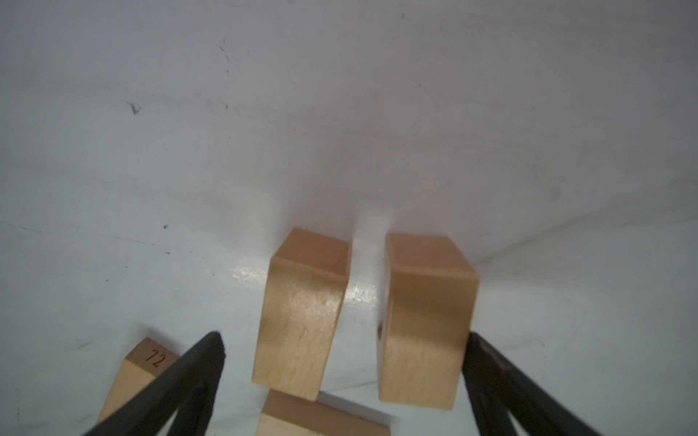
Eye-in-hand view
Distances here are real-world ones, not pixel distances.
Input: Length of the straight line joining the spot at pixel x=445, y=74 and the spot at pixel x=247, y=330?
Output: 5.9 inches.
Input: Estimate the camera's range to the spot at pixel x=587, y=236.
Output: 4.0 inches.
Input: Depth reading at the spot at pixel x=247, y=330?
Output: 5.4 inches.
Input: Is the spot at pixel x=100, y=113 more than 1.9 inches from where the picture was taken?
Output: Yes.
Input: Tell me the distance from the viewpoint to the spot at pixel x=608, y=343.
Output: 4.5 inches.
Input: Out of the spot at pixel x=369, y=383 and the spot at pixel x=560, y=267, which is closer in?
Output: The spot at pixel x=560, y=267.
